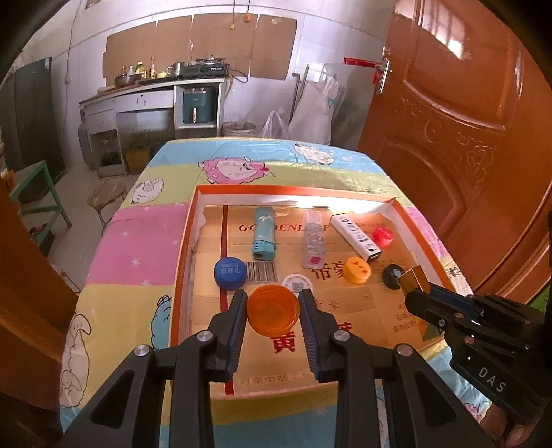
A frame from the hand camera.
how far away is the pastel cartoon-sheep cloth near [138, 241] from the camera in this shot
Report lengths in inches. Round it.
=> 8 inches
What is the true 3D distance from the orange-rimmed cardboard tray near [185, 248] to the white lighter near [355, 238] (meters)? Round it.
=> 0.19 meters
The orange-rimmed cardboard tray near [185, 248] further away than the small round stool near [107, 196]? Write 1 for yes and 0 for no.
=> 0
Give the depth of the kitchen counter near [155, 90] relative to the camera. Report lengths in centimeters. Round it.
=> 101 centimeters
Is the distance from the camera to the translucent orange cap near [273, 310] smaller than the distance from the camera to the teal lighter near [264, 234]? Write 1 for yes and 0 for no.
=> 1
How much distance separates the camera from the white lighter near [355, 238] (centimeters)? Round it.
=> 24 centimeters
